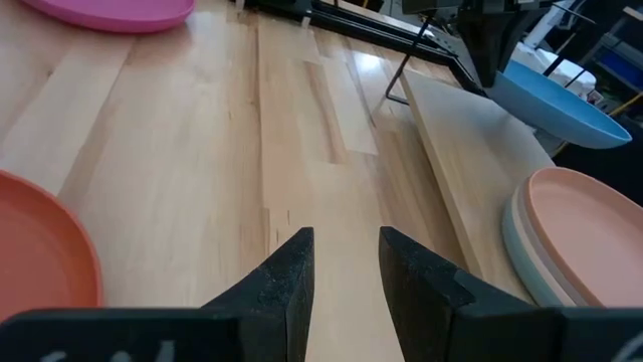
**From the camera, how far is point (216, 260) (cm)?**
About 22.5 cm from the camera.

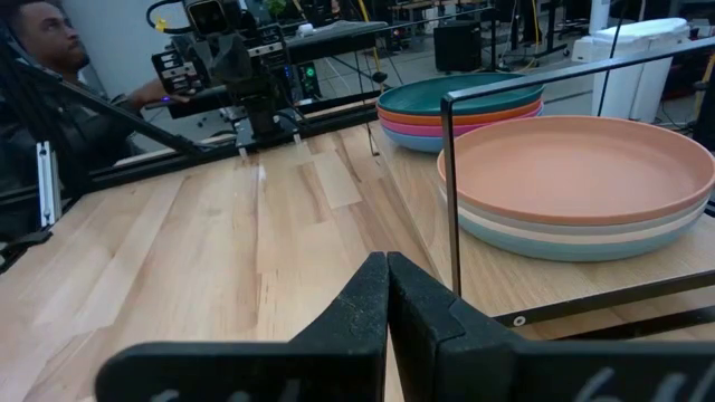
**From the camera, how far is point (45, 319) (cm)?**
About 36.8 cm from the camera.

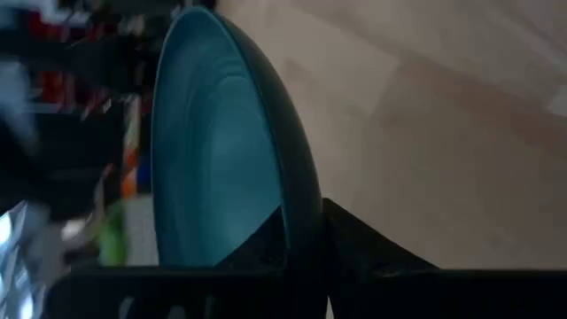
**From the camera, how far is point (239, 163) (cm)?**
About 16.8 cm from the camera.

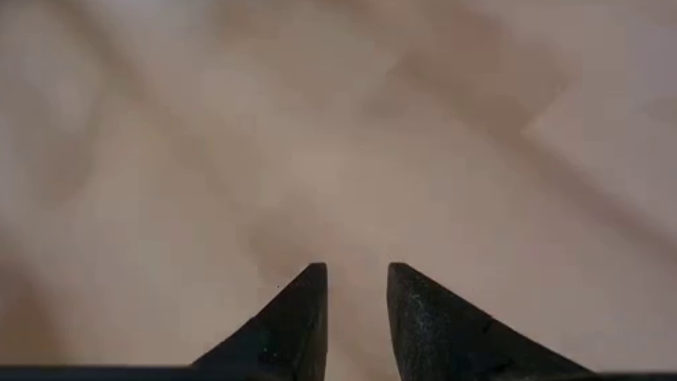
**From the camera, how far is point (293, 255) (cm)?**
About 20.5 cm from the camera.

